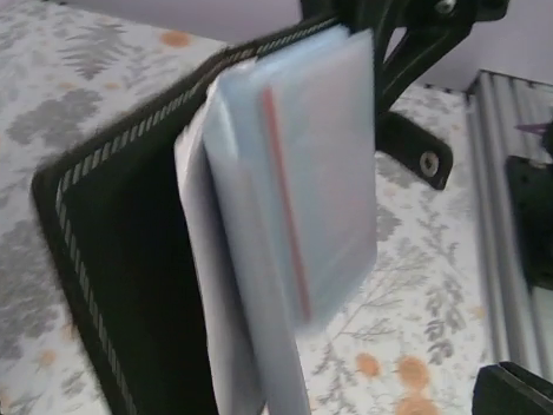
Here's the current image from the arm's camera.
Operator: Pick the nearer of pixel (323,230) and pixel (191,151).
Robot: pixel (191,151)
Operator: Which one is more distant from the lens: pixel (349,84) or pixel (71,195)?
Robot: pixel (349,84)
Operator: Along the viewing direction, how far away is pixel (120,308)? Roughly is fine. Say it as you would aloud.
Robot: ten centimetres
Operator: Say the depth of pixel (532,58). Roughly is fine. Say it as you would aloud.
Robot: eighty centimetres
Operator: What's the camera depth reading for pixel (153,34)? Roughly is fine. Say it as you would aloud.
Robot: seventy-six centimetres
